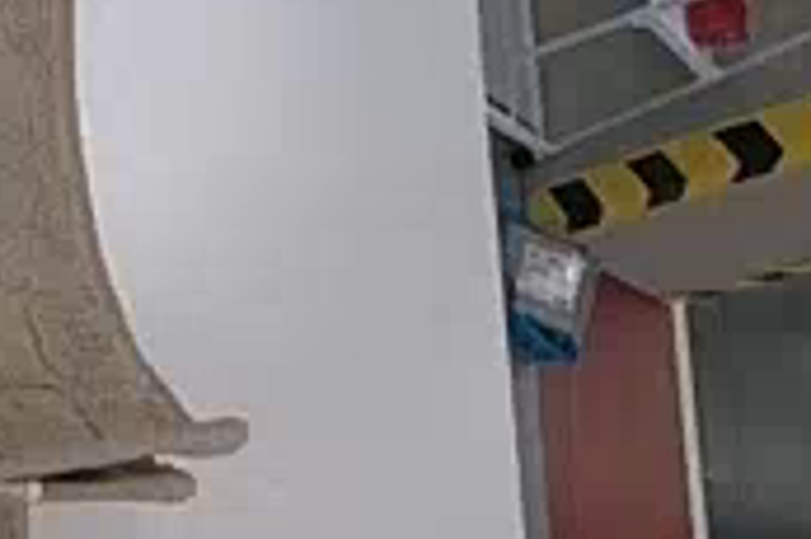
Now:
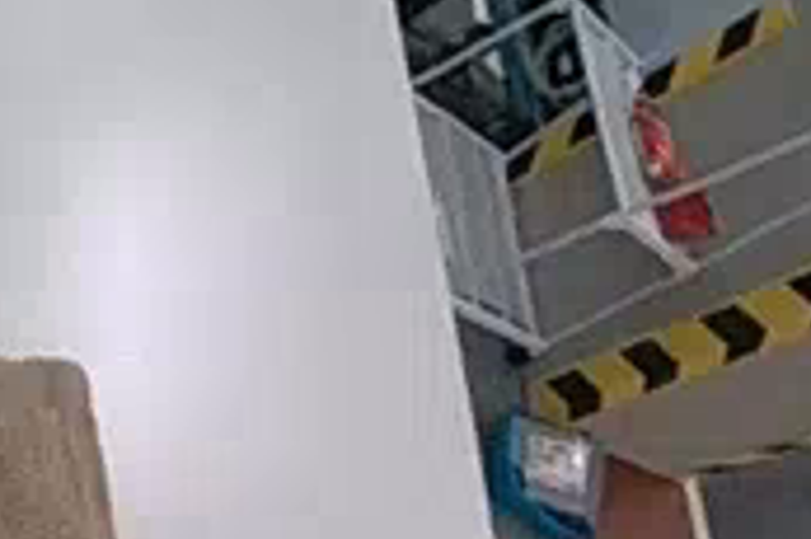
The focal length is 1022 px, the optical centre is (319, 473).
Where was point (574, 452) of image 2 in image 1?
[567, 266]
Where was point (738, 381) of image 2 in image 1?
[744, 205]
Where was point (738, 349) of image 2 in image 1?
[750, 169]
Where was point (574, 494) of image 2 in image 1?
[563, 310]
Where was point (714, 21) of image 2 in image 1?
out of view
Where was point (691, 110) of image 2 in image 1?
out of view
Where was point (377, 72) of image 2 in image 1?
out of view
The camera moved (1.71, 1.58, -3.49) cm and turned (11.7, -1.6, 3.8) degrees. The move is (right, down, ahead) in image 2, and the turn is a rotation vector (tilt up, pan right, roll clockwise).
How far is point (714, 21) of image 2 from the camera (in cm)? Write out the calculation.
Match in image 1: out of view, so can't triangulate
Depth by eye: about 225.3 cm
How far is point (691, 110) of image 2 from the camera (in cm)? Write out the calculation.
Match in image 1: out of view, so can't triangulate
Depth by eye: about 223.6 cm
